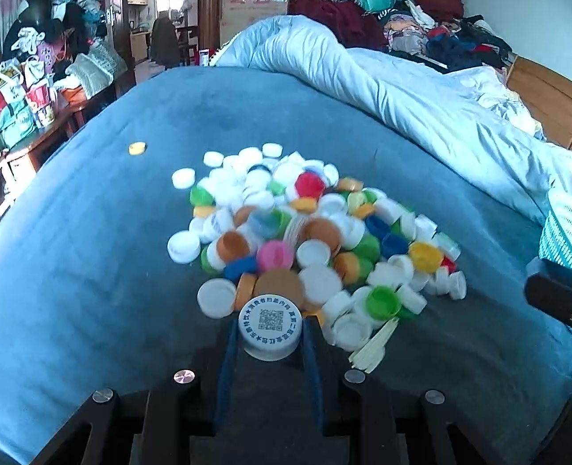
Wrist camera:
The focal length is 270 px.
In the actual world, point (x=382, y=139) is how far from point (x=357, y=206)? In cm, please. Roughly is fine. Roughly 36 centimetres.
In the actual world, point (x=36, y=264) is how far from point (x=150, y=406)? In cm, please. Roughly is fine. Roughly 30 centimetres.
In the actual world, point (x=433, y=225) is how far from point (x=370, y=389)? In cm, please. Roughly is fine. Roughly 30 centimetres.
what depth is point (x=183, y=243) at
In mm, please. Roughly 248 millimetres.
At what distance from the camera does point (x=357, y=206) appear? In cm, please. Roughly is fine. Roughly 29 centimetres.
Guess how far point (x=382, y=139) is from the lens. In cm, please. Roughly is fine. Roughly 57 centimetres.
